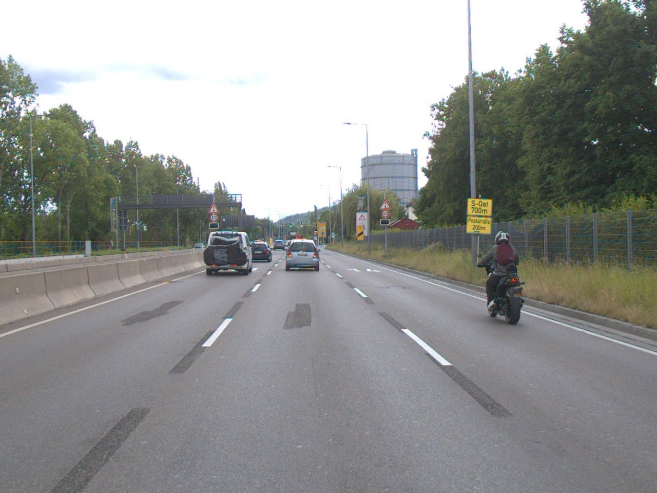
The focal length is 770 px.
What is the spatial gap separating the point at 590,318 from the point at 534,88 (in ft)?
93.4

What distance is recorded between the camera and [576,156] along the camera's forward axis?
39.6 meters

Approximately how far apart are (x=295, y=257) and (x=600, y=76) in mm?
16893

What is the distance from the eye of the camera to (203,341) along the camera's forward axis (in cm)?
1175

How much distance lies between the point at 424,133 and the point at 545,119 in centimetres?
2666

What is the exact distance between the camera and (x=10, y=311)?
14.1m

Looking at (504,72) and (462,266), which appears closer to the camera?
(462,266)

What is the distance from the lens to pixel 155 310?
16922mm

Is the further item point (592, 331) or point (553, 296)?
point (553, 296)

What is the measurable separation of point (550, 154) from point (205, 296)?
2610 cm

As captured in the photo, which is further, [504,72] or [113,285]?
[504,72]

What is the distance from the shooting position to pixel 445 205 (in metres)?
64.8

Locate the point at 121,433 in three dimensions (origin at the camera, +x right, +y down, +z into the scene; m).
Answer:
(-1.65, 1.42, 6.19)

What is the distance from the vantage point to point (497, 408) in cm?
708

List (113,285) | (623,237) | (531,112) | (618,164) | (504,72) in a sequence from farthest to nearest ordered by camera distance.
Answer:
(504,72) > (531,112) > (618,164) > (623,237) > (113,285)

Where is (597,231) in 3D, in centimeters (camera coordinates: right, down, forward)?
(823, -45, 2375)

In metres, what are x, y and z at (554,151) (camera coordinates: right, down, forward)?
(11.67, -4.68, 40.05)

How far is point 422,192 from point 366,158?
41.8 ft

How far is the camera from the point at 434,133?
216 ft

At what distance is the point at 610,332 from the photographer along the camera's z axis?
13.2 metres

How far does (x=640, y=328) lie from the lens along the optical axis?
13067 millimetres

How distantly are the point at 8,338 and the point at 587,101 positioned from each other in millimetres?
33387

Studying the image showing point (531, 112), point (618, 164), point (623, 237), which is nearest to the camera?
point (623, 237)
